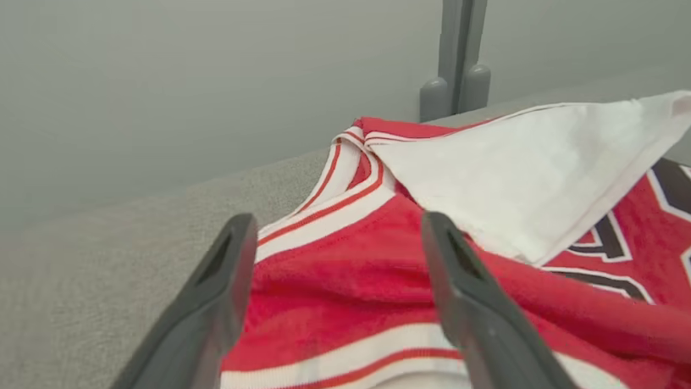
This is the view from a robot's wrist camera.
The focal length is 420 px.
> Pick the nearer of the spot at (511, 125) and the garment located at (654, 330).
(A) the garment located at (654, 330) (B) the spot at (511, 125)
(A)
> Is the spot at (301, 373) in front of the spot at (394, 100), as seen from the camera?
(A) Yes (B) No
(A)
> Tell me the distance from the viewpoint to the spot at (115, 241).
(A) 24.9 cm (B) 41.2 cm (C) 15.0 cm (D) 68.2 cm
(A)
